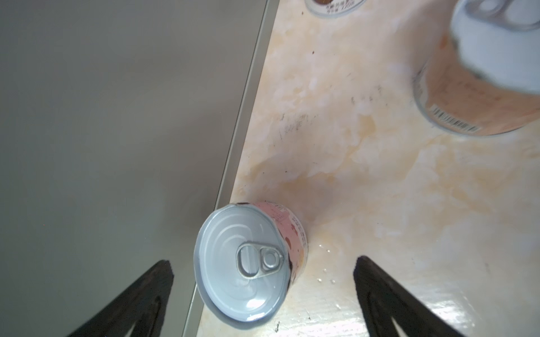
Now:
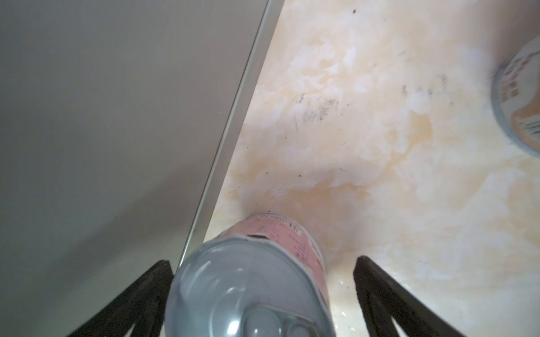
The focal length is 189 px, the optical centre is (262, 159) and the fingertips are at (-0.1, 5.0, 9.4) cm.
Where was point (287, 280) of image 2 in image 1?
[264, 224]
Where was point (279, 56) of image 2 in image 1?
[265, 91]
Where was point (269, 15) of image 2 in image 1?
[255, 65]
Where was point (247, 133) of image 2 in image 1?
[247, 147]
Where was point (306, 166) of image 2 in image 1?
[290, 164]
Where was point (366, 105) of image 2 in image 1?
[327, 115]
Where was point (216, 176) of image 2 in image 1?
[227, 180]
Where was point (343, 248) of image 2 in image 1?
[321, 221]
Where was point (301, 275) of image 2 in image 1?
[268, 221]
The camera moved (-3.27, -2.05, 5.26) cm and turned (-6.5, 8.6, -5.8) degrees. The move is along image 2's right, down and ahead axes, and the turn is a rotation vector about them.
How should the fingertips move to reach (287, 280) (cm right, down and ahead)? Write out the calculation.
Same point in image 1: (264, 224)
Lens distortion: small
Without the rotation = (264, 224) rotated by (6.5, -8.6, 5.8) degrees = (230, 200)
Shift in y = 200 − 280 = -80 px
Pixels from centre = 200 − 159 = 41 px
Depth = (focal length × move down − pixels from centre × move ahead) / shift = (189 × (-2.05) − 41 × 5.26) / (-80) = (-387.45 − 215.66) / (-80) = -603.11 / (-80) = 7.5 cm
Right of the camera ≈ 1.0 cm
Down from the camera ≈ 4.5 cm
Offset = (right, down, depth) − fingertips = (1.0, 4.5, 7.5) − (-0.1, 5.0, 9.4) = (1.1, -0.5, -1.9) cm
If I closed now, would that point be between the fingertips? maybe
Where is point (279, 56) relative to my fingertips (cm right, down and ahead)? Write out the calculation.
Same point in image 1: (265, 91)
Lens distortion: small
Without the rotation = (265, 91) rotated by (6.5, -8.6, 5.8) degrees = (244, 64)
Shift in x = 244 − 279 = -35 px
Pixels from centre = 244 − 262 = -18 px
Depth = (focal length × move right − pixels from centre × move ahead) / shift = (189 × (-3.27) − (-18) × 5.26) / (-35) = (-618.03 − (-94.68)) / (-35) = -523.35 / (-35) = 15.0 cm
Right of the camera ≈ 1.3 cm
Down from the camera ≈ -7.7 cm
Offset = (right, down, depth) − fingertips = (1.3, -7.7, 15.0) − (-0.1, 5.0, 9.4) = (1.4, -12.7, 5.6) cm
If I closed now, would that point be between the fingertips? no
